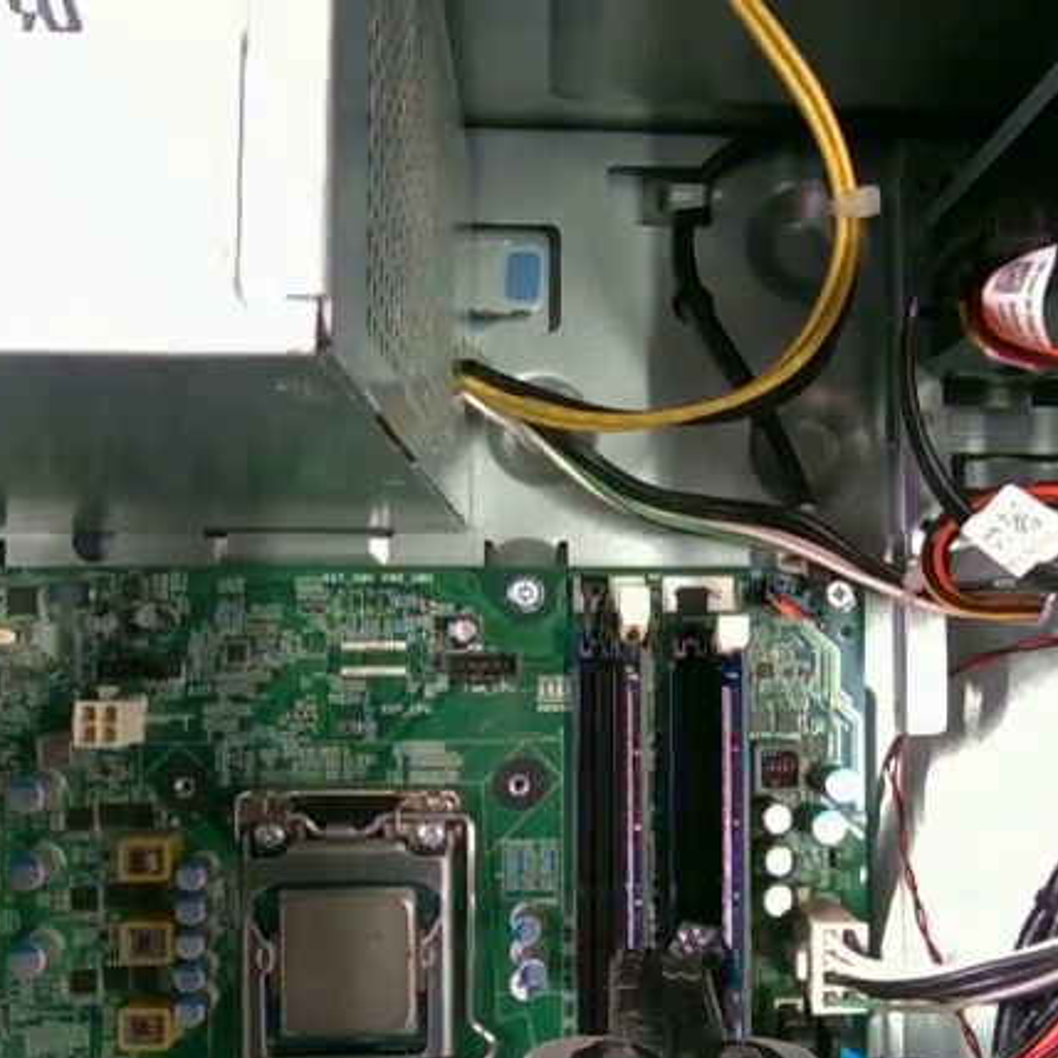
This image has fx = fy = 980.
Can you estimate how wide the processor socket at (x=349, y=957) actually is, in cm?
3.0cm
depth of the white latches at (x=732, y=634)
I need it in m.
0.207m
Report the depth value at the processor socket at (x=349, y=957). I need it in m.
0.215m
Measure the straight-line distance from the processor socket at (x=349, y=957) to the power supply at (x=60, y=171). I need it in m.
0.175m
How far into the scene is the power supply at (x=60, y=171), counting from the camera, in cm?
8.2cm
